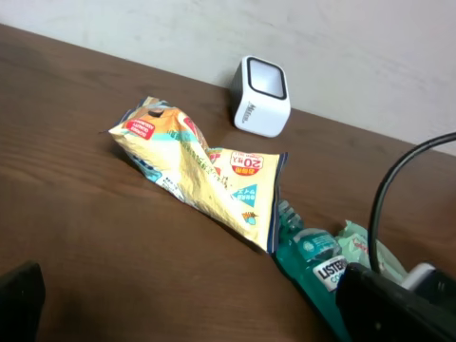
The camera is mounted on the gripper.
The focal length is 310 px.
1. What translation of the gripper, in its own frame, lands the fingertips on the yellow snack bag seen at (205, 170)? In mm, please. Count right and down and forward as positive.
[+18, +65, +213]
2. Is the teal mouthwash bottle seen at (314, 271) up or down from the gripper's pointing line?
down
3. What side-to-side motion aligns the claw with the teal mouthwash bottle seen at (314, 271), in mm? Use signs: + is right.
+122
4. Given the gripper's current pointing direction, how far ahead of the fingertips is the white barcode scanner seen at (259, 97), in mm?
414
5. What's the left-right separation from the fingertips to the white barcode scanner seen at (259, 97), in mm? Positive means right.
+112
